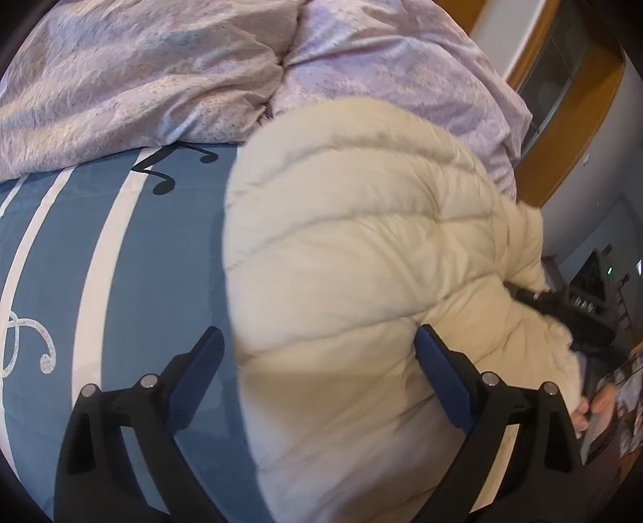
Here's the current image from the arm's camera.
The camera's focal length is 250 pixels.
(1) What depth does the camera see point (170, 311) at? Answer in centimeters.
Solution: 15.0cm
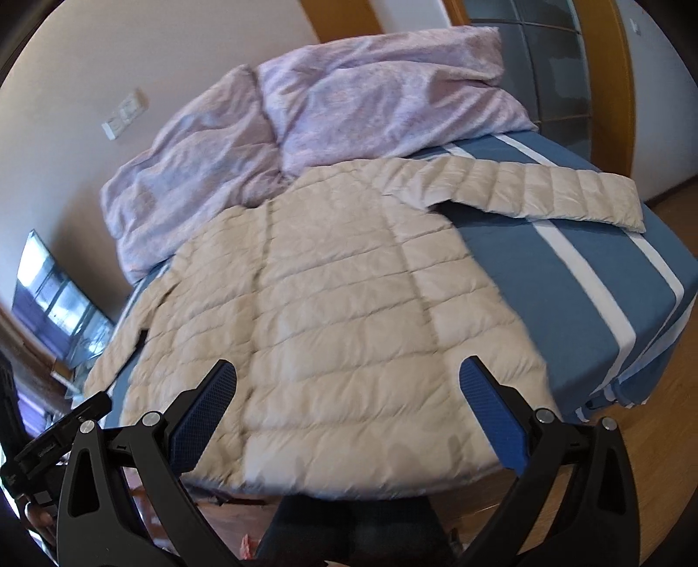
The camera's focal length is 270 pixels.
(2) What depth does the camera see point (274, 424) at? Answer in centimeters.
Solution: 20.1cm
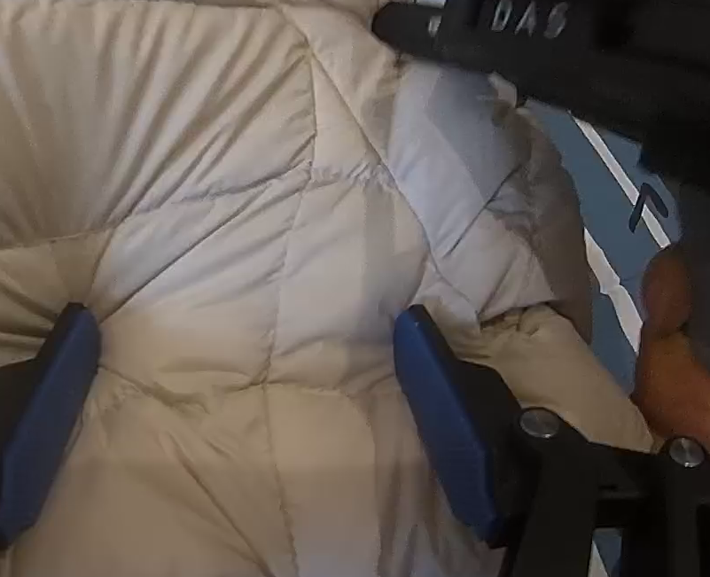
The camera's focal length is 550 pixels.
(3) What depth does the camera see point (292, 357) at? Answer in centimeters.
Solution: 11.2cm
